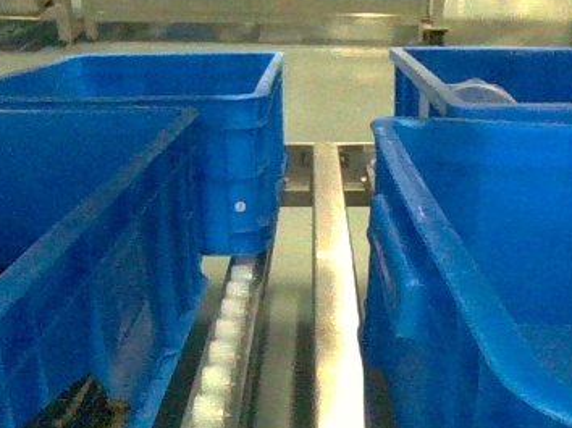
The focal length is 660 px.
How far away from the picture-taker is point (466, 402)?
0.204 m

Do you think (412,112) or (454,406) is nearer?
(454,406)

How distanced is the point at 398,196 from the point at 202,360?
9.91 inches

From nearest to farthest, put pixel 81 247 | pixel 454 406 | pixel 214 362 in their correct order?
pixel 454 406 < pixel 81 247 < pixel 214 362

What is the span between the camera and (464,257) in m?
0.233

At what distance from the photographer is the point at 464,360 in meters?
0.200

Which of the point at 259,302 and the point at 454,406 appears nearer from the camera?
the point at 454,406

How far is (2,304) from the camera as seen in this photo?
0.726ft

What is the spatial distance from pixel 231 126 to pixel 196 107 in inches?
1.42

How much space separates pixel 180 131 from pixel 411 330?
11.26 inches

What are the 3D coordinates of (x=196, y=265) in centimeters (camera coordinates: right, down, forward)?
(-7.6, 4.5, 56.8)

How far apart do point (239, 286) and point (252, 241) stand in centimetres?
5.7

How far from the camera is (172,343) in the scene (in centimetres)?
47.9

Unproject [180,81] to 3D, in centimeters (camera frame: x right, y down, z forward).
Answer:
(-16.0, -20.2, 102.6)

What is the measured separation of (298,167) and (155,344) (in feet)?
1.988

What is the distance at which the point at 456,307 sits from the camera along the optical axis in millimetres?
217

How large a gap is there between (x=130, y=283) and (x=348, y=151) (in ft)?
2.289

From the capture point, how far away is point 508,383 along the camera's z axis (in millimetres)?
155

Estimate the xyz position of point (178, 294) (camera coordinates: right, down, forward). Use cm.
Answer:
(-8.2, 6.3, 51.1)

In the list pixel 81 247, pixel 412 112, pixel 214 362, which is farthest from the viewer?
pixel 412 112

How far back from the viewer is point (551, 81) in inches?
39.86

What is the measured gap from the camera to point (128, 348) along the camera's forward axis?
0.381 metres
